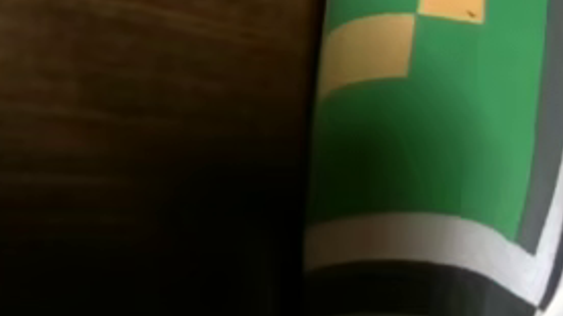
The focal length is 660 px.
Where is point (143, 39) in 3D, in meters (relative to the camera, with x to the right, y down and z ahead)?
(-0.020, -0.018, 0.108)

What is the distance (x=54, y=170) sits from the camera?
102 mm

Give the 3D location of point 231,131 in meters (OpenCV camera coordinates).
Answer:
(-0.008, -0.004, 0.115)

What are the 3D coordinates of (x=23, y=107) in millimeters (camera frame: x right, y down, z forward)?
(-35, -7, 100)

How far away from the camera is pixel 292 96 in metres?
0.120

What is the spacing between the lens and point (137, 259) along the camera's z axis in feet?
0.350

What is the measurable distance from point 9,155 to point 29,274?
17 millimetres

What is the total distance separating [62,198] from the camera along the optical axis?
102 millimetres

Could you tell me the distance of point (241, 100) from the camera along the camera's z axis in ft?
0.379

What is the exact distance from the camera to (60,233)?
10.2 cm

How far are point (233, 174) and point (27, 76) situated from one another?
3.3 centimetres

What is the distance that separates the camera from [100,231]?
104mm

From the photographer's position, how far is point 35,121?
0.331 feet

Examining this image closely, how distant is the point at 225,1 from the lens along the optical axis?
11.5 cm
